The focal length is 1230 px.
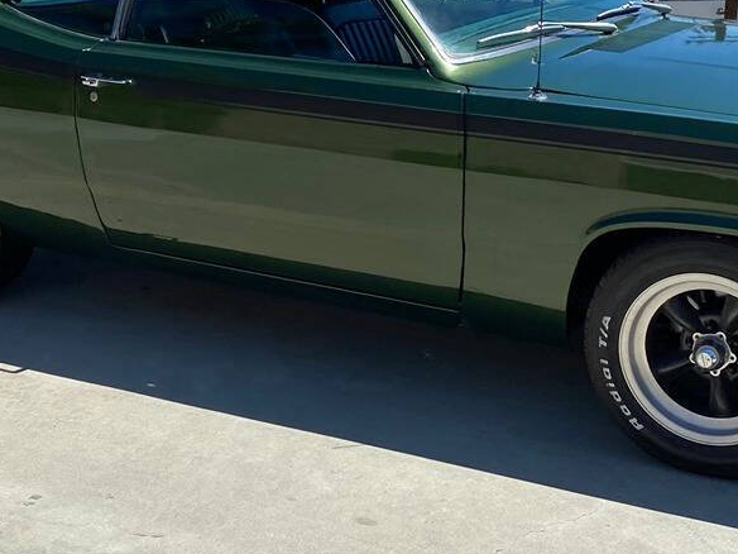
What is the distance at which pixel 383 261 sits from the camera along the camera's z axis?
3.75 meters

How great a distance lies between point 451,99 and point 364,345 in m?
1.23

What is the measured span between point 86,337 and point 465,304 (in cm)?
166

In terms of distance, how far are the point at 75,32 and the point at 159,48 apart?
410 millimetres

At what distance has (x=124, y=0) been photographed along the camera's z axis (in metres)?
4.19

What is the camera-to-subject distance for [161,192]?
413 cm

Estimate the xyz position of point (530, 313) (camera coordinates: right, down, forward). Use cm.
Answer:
(47, 10, 358)

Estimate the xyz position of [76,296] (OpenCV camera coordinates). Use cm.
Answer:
(-119, 8, 506)

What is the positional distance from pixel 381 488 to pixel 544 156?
1031mm

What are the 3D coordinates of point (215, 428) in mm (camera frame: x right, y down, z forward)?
(-475, 467, 3863)

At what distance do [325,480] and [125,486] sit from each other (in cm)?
56

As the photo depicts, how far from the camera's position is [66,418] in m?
4.00

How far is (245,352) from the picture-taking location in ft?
14.5

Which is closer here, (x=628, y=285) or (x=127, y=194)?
(x=628, y=285)

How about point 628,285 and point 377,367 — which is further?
point 377,367

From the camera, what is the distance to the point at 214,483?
3.52 metres

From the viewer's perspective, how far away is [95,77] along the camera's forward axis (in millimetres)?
4144

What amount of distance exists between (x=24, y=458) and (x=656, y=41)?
7.73 ft

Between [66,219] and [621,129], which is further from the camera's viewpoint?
[66,219]

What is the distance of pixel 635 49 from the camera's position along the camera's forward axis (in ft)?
12.3

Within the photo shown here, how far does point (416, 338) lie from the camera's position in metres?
4.49
